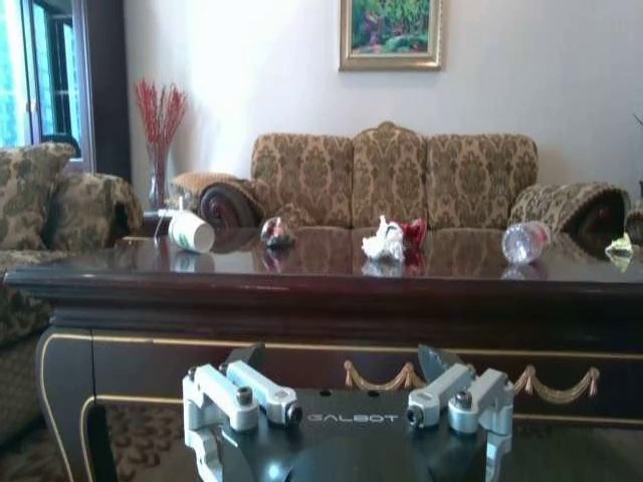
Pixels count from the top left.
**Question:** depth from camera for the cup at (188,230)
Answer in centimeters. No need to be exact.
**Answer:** Somewhere near 76 cm.

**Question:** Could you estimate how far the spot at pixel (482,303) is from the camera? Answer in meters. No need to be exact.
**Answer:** That's 0.55 m.

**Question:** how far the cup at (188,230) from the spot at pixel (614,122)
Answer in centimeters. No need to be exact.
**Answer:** Around 313 cm, point to point.

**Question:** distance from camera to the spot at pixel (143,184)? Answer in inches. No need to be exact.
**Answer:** About 110 in from the camera.

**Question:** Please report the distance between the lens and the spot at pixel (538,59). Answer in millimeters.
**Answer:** The spot at pixel (538,59) sits about 2484 mm away.

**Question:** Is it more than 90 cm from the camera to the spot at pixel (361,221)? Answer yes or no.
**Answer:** yes

